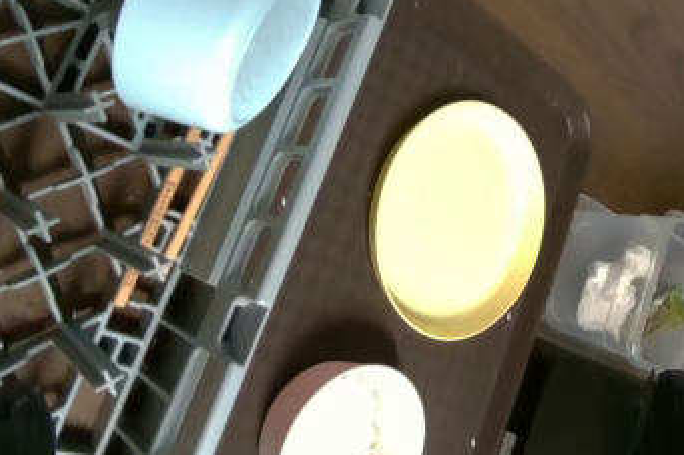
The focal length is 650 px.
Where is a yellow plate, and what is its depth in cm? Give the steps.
Position in the image: (458, 207)
Opposite edges: (456, 103), (456, 339)
Apparent size = 339 - 103 = 236 px
True size ~ 18.5 cm
Distance from the camera = focal length * true size / apparent size = 650 * 18.5 / 236 = 51.0 cm
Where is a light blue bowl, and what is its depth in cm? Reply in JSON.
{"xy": [217, 19], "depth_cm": 26.3}
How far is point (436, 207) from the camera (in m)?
0.50
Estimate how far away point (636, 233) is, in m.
0.55
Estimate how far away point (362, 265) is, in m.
0.47
